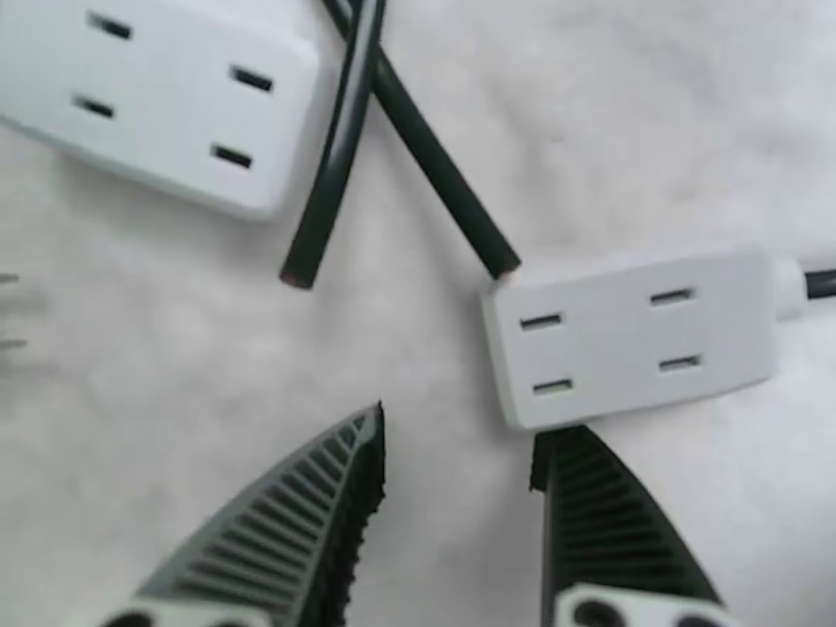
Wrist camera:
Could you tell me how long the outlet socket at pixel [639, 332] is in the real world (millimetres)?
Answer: 58 millimetres.
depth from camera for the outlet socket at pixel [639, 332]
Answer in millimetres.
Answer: 103 millimetres.
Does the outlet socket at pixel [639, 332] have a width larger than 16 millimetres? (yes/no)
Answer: Yes.
